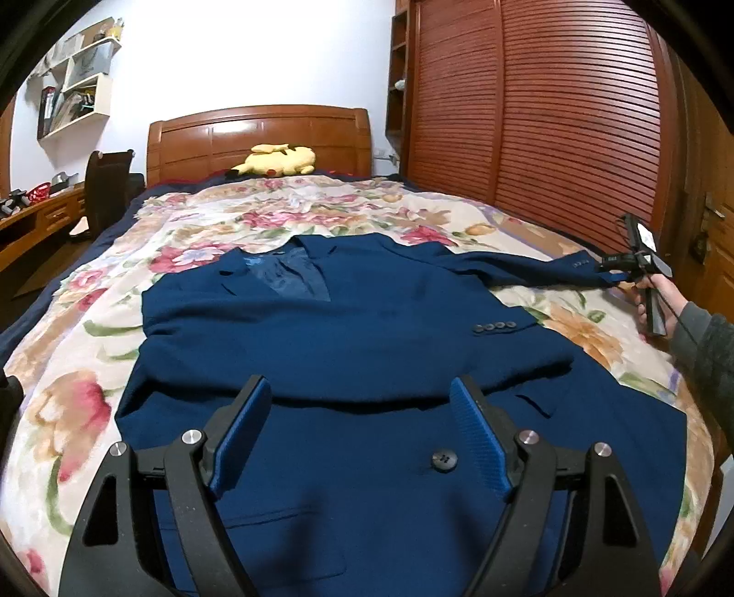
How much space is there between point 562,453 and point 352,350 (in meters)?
0.217

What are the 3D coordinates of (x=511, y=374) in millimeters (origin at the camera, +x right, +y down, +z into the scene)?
(140, 60, 229)

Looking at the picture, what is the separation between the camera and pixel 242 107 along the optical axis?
1305 mm

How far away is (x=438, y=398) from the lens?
224mm

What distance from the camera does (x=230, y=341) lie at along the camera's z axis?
26.7 cm

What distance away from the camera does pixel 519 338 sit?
11.20 inches

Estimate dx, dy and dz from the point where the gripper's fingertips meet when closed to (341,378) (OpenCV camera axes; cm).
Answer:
(-1.5, 2.4, 10.5)

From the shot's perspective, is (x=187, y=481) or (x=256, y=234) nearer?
(x=187, y=481)

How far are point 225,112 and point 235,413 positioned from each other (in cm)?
187.5

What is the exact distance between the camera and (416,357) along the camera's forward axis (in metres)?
0.265

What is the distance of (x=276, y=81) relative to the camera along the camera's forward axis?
1315mm

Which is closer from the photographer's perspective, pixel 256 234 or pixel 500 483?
pixel 500 483

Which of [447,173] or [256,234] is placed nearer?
[256,234]

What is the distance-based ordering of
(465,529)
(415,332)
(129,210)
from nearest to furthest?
(465,529) → (415,332) → (129,210)

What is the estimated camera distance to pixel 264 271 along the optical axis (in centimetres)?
44.2

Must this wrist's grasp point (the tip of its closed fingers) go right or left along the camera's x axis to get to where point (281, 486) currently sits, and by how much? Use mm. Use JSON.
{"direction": "left", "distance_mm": 49}

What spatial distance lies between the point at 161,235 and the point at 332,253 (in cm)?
55.7

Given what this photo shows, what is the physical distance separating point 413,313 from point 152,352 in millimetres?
288

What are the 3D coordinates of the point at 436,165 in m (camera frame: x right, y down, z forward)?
(0.402, -0.742, 1.302)

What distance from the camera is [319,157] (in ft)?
5.182

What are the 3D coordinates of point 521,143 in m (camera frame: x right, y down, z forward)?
(0.601, -0.613, 0.791)

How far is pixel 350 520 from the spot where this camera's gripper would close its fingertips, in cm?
9.0

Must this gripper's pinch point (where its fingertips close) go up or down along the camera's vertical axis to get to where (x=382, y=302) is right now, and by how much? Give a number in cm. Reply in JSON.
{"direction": "up", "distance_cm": 4.3}

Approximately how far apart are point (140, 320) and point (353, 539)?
0.364 m

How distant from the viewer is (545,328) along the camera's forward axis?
29.7 centimetres

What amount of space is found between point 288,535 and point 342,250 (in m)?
0.444

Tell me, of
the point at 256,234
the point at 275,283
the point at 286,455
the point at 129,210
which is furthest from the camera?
the point at 129,210
